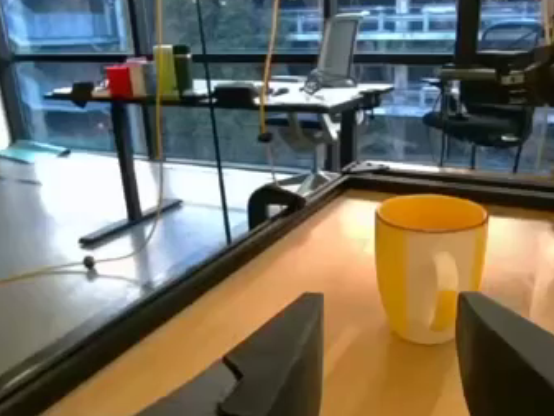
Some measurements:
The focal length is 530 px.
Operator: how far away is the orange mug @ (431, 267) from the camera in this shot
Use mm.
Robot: Around 371 millimetres.
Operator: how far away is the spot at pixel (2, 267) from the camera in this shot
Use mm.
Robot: Around 2749 millimetres.
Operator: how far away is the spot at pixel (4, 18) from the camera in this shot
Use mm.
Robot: Around 4351 millimetres.
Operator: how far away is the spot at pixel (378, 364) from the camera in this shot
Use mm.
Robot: Around 394 millimetres.
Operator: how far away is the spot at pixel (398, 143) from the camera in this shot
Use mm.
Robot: Around 3225 millimetres.
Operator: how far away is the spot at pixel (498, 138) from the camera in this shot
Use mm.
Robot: Around 2485 millimetres.
